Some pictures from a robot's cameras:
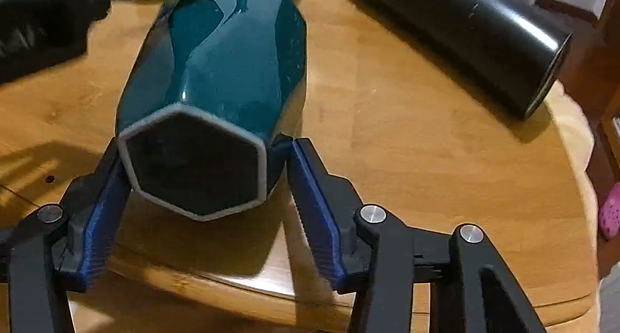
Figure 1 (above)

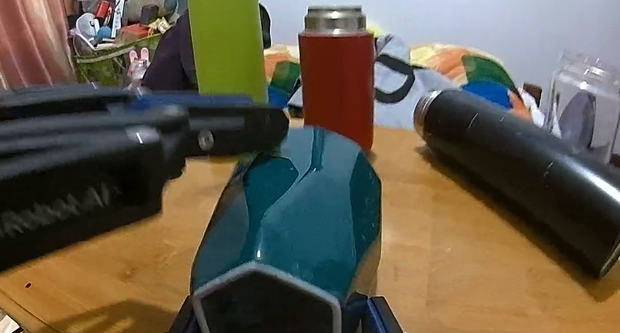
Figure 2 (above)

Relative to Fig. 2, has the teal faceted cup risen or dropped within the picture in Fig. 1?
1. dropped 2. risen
2
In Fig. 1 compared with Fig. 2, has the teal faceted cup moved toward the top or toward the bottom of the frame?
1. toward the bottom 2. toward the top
2
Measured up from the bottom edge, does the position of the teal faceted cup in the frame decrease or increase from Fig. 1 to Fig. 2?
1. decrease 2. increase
1
